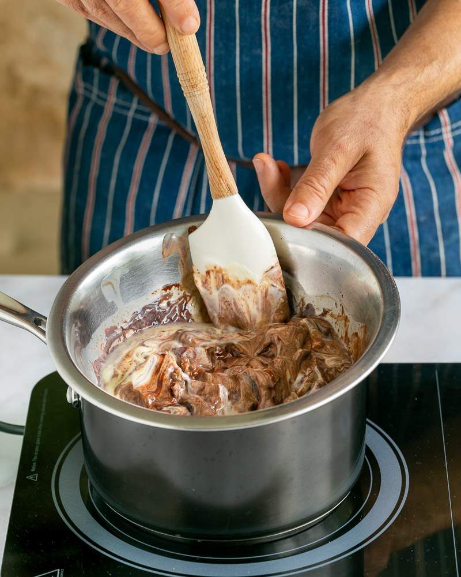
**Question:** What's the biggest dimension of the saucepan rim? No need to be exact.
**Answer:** 190 mm

